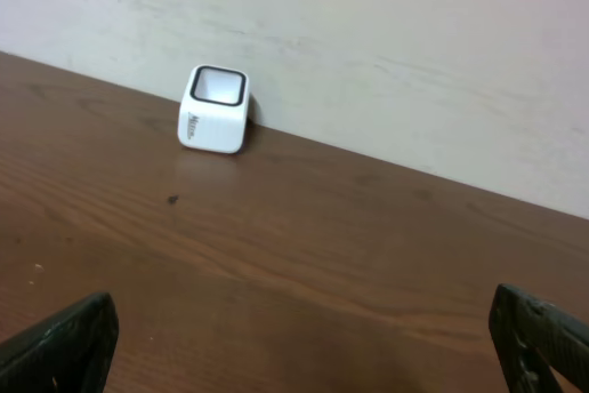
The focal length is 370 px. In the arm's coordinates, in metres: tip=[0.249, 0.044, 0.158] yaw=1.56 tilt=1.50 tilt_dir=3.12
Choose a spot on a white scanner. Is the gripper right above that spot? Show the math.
White scanner: pixel (215, 111)
Going straight down, the gripper lands: below the picture
Error right in the picture ≈ -0.095 m
Error up in the picture ≈ 0.409 m
Picture right, in the arm's axes = (cos(yaw), sin(yaw)) = (cos(1.56), sin(1.56)) = (0.011, 1.000)
Picture up, in the arm's axes = (-sin(yaw), cos(yaw)) = (-1.000, 0.011)
Move = error right × picture right + error up × picture up = -0.095 × (0.011, 1.000) + 0.409 × (-1.000, 0.011) = (-0.410, -0.091) m
Target = tip + move = (0.249, 0.044) + (-0.410, -0.091) = (-0.161, -0.047) m
Length of the move = √((-0.410)² + (-0.091)²) = 0.420 m
Lined up (within 0.02 m)? 0.420 ≥ 0.02, so no
